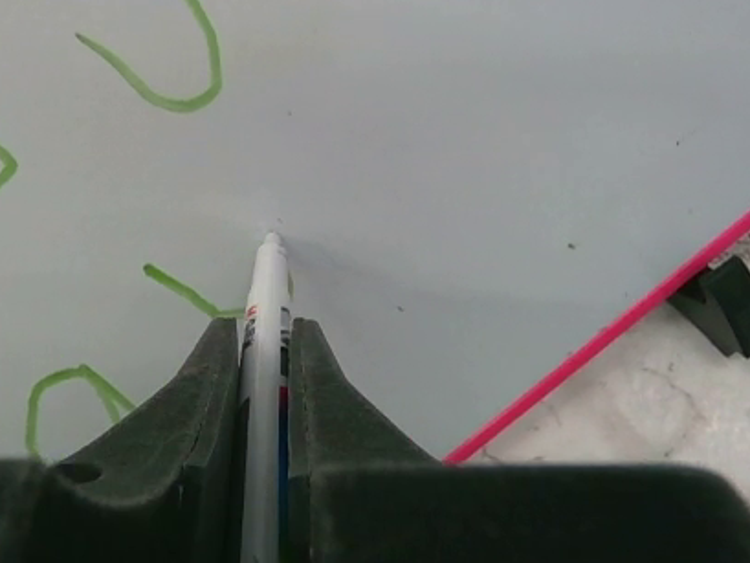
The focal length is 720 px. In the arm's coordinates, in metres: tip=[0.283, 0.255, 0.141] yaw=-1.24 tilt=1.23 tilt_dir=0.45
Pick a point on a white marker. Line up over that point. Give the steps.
White marker: at (268, 318)
Going straight down, the gripper lands at: (270, 339)
Error right in the image ≈ 0.002 m
Error up in the image ≈ 0.003 m
Image right, in the arm's axes = (cos(yaw), sin(yaw)) = (cos(-1.24), sin(-1.24)) = (0.325, -0.946)
Image up, in the arm's axes = (-sin(yaw), cos(yaw)) = (0.946, 0.325)
Move = error right × image right + error up × image up = 0.002 × (0.325, -0.946) + 0.003 × (0.946, 0.325) = (0.003, -0.001) m
Target = tip + move = (0.283, 0.255) + (0.003, -0.001) = (0.286, 0.254) m
Distance to move = √(0.003² + (-0.001)²) = 0.003 m
Lined up already (within 0.02 m)? 0.003 < 0.02, so yes
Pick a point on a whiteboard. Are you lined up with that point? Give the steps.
Whiteboard: at (497, 52)
Going straight down, the gripper lands at: (270, 339)
Error right in the image ≈ 0.052 m
Error up in the image ≈ 0.086 m
Image right, in the arm's axes = (cos(yaw), sin(yaw)) = (cos(-1.24), sin(-1.24)) = (0.325, -0.946)
Image up, in the arm's axes = (-sin(yaw), cos(yaw)) = (0.946, 0.325)
Move = error right × image right + error up × image up = 0.052 × (0.325, -0.946) + 0.086 × (0.946, 0.325) = (0.098, -0.021) m
Target = tip + move = (0.283, 0.255) + (0.098, -0.021) = (0.381, 0.234) m
Distance to move = √(0.098² + (-0.021)²) = 0.100 m
Lined up (within 0.02 m)? 0.100 ≥ 0.02, so no
